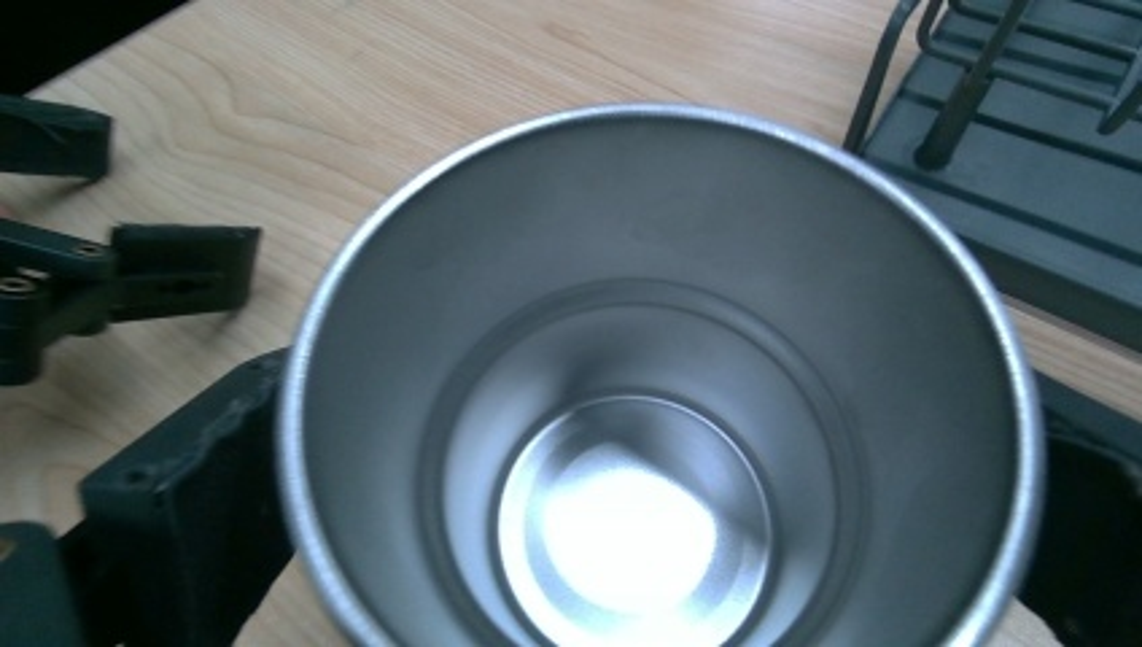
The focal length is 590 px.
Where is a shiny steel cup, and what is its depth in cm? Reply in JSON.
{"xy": [661, 429], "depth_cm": 11.7}
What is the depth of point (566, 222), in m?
0.10
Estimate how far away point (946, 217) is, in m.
0.15
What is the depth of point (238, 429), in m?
0.06
